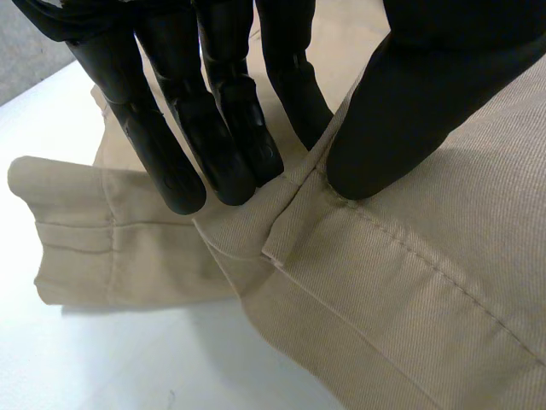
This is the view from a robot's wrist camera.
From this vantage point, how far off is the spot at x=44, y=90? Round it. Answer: Approximately 47 cm
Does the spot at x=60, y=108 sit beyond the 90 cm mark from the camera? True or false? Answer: False
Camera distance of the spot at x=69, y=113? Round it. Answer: Approximately 38 cm
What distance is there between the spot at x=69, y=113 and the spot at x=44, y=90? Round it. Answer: Approximately 14 cm
